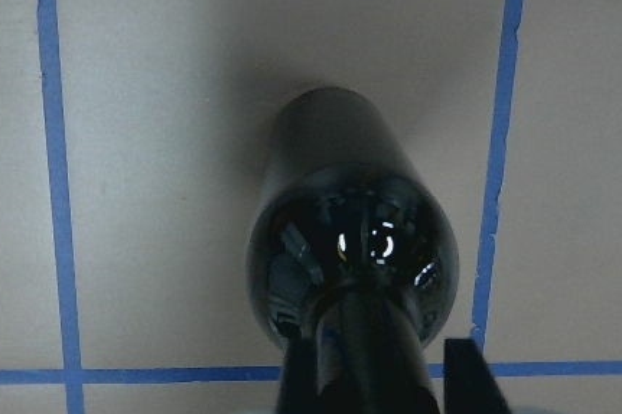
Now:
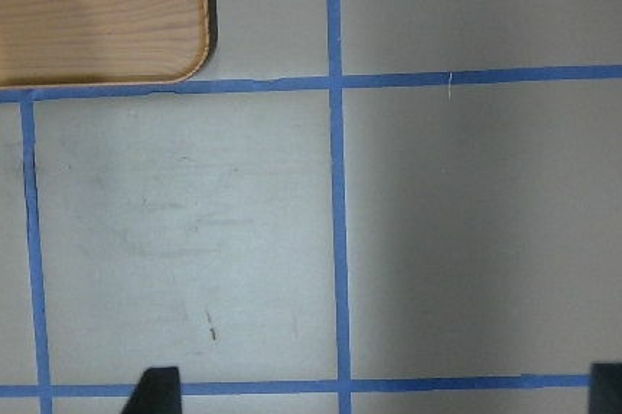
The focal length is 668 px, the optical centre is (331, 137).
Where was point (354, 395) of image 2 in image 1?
[87, 388]
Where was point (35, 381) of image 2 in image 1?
out of view
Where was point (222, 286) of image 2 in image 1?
out of view
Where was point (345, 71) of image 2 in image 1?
out of view
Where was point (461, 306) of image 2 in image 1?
[230, 281]
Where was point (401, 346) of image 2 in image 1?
[150, 330]
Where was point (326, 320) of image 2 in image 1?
[45, 296]
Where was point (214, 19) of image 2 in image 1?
out of view
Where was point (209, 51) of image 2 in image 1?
out of view
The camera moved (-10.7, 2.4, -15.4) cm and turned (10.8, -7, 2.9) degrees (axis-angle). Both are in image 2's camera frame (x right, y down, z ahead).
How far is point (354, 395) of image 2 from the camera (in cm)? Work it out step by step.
Match in image 1: (87, 388)
Lens distortion: small
Without the rotation = (87, 388) rotated by (-10.8, 7, -2.9) degrees = (174, 543)
Parallax in x = 174 − 354 = -180 px
Pixels from centre = 174 − 331 = -157 px
Depth = (focal length × move right − pixels from centre × move ahead) ÷ parallax = (668 × (-10.7) − (-157) × (-15.4)) ÷ (-180) = (-7147.6 − 2417.8) ÷ (-180) = -9565.4 ÷ (-180) = 53.1 cm
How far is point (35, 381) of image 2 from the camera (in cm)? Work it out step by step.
Match in image 1: out of view, so can't triangulate
Depth ≈ 53.9 cm
